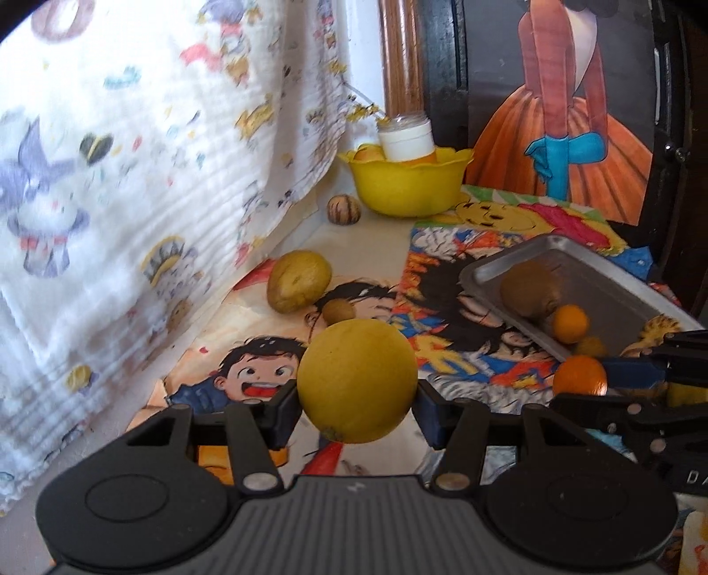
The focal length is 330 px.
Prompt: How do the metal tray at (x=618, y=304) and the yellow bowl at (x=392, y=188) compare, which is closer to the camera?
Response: The metal tray

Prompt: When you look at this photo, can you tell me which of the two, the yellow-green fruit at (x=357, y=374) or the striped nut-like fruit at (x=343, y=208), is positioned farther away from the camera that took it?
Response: The striped nut-like fruit

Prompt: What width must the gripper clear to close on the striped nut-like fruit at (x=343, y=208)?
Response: About 2.0 inches

